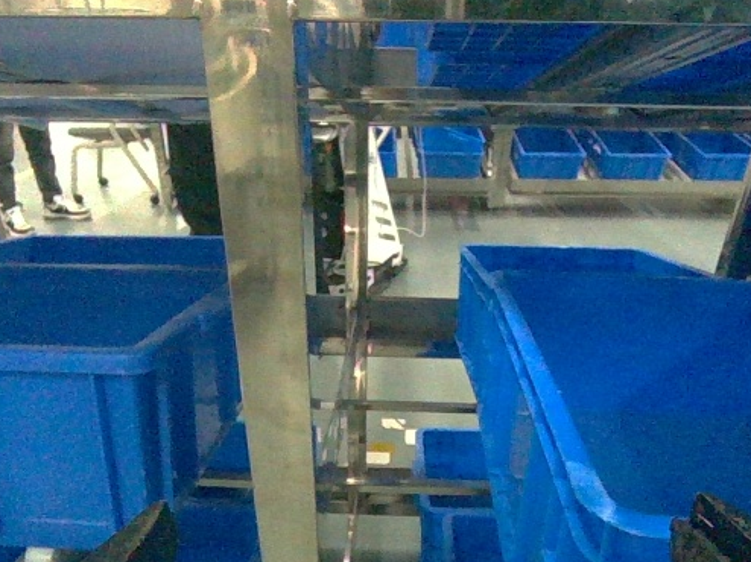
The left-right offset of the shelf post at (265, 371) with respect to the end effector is 6.8 centimetres to the left.
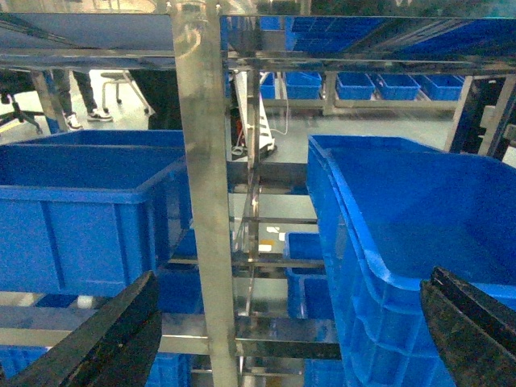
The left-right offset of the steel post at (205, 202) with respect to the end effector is 6.8 centimetres to the left.
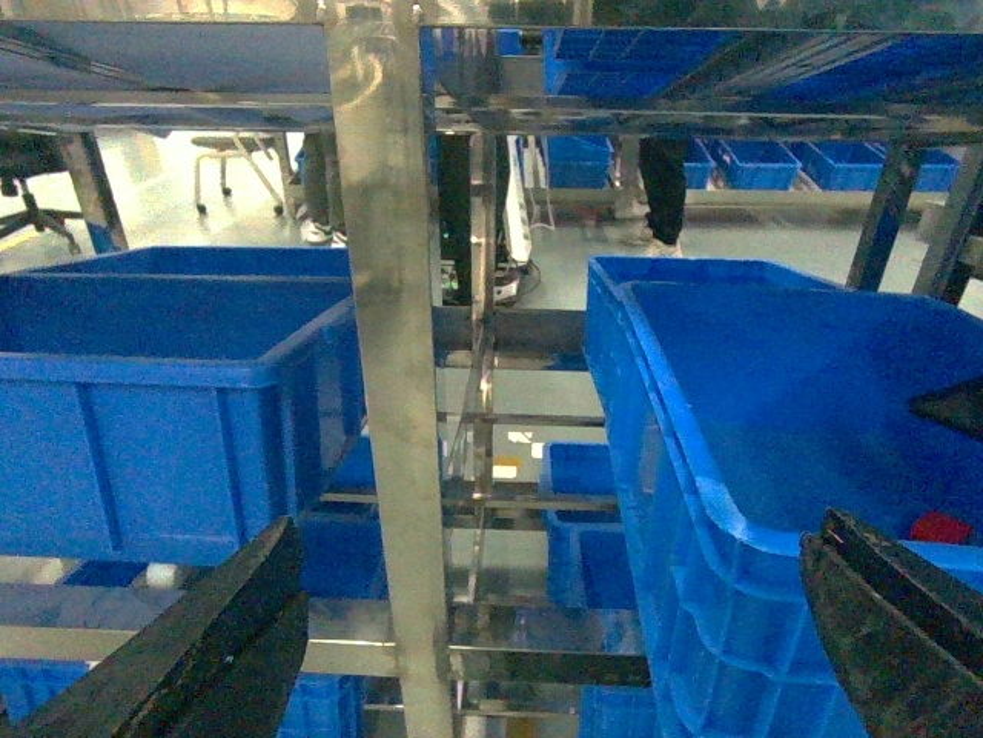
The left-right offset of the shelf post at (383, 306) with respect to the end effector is 6.8 centimetres to the left.
